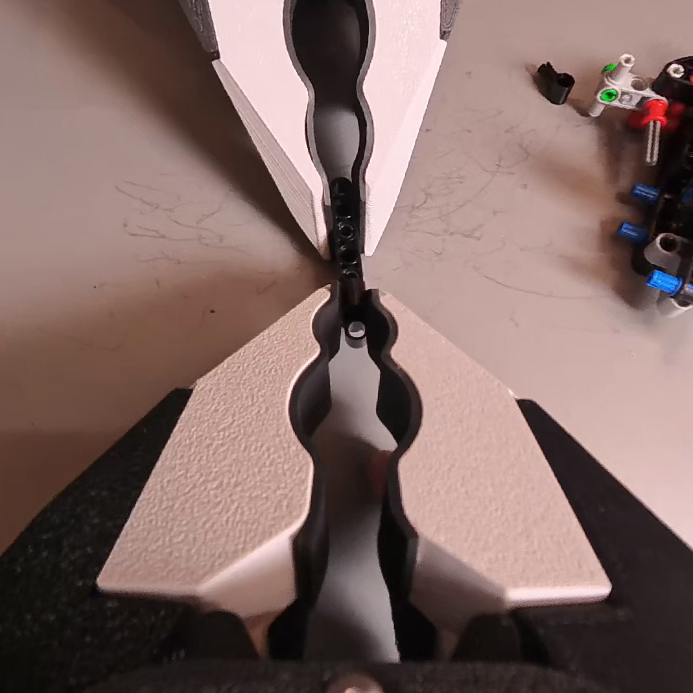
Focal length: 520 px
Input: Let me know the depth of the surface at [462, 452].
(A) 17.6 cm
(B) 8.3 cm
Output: B
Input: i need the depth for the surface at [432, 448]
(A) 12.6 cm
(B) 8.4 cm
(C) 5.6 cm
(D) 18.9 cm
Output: B
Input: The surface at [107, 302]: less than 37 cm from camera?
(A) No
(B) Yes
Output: B
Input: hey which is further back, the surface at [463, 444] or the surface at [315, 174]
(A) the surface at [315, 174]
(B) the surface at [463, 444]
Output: A
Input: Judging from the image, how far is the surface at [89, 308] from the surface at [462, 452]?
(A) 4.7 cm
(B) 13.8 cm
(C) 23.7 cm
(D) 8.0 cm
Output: B
